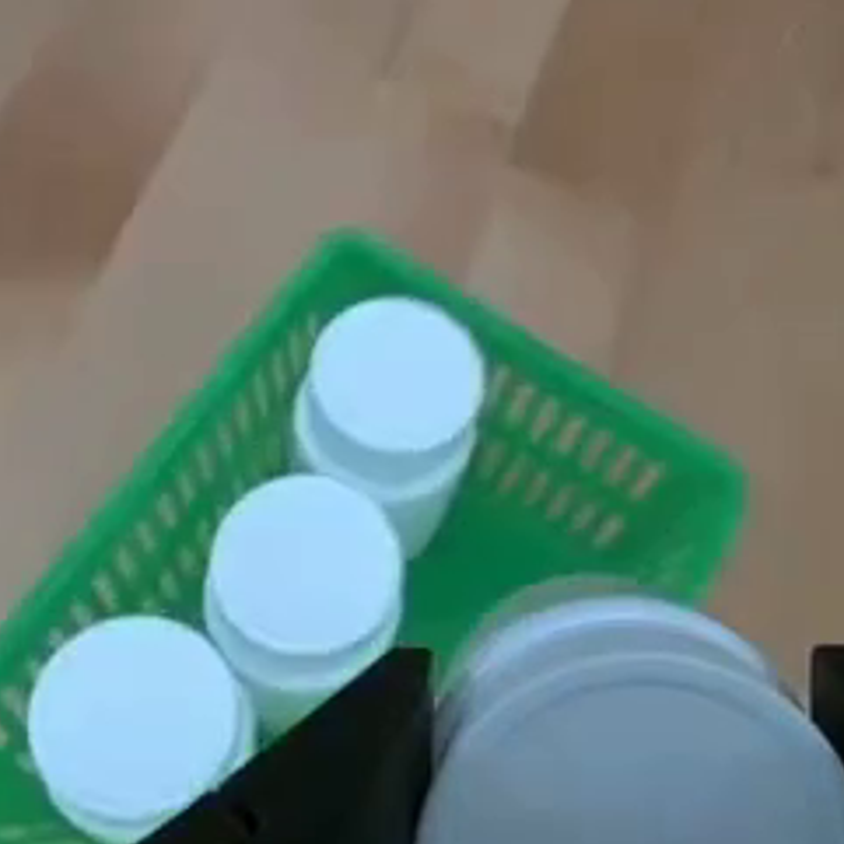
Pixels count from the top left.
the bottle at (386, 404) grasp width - 1.4 inches
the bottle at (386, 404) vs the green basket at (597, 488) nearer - the bottle
